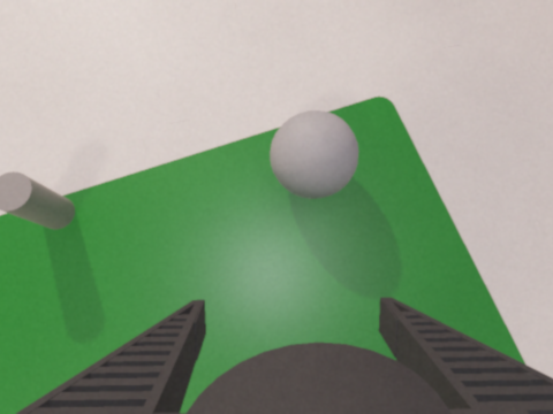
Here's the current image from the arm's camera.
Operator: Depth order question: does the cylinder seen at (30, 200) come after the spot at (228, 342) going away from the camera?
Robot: no
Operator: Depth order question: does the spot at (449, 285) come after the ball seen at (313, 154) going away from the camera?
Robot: yes
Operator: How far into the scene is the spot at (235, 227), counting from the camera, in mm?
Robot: Estimated at 246 mm.
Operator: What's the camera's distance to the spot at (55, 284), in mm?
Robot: 230 mm or so.
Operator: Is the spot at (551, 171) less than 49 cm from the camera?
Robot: yes
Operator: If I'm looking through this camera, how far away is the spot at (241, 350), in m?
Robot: The depth is 0.226 m.
